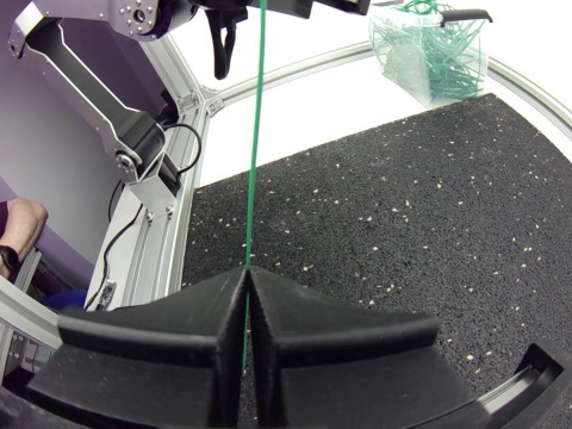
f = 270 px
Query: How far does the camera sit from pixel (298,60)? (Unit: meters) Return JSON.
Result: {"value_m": 0.654}
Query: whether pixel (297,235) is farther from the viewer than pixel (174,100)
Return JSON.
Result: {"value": false}
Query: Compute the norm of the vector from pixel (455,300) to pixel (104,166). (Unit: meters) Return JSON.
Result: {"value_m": 1.993}
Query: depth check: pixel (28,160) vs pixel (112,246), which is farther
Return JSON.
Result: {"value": "pixel (28,160)"}
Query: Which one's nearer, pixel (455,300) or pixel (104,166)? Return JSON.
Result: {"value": "pixel (455,300)"}
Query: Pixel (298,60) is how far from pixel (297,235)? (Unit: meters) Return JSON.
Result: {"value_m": 0.558}
